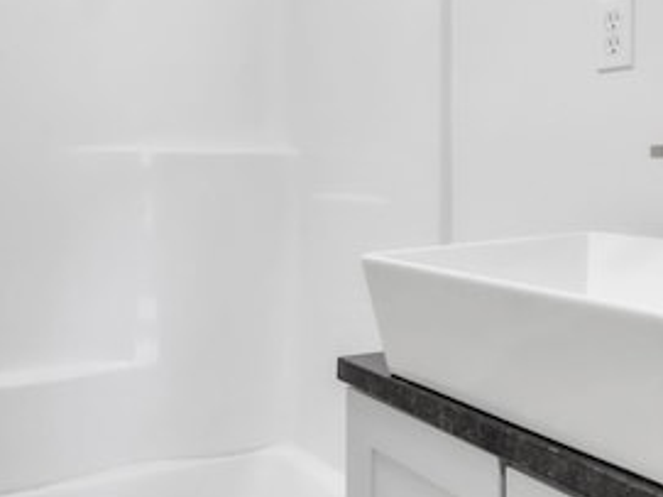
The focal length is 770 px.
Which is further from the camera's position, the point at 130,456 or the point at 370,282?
the point at 130,456

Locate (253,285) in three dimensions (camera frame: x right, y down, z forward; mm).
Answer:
(-226, 103, 2219)

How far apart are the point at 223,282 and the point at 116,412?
45 centimetres

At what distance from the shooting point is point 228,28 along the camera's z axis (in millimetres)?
2165

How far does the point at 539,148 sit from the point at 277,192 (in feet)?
3.09

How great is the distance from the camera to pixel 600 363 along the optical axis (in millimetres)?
726

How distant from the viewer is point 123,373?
2045 millimetres

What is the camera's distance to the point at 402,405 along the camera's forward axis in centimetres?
100

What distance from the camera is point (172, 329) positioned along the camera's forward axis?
6.94 ft

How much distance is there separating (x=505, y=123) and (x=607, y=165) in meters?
0.26

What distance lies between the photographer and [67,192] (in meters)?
1.96

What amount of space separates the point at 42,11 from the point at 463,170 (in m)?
1.13

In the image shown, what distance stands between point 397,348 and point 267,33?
4.74 feet

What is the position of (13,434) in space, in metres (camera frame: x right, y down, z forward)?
(-0.78, 0.45, 1.91)

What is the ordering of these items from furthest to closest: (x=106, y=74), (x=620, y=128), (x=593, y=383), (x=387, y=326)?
(x=106, y=74) → (x=620, y=128) → (x=387, y=326) → (x=593, y=383)

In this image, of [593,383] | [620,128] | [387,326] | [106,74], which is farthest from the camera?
[106,74]

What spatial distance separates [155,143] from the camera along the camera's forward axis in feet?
6.80

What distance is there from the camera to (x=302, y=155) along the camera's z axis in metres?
2.19

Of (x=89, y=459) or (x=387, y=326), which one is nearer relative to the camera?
(x=387, y=326)

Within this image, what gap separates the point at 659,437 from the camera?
0.68m

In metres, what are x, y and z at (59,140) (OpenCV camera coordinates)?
(-0.69, -0.28, 1.94)

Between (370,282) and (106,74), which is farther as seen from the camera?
(106,74)

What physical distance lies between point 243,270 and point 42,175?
0.60m
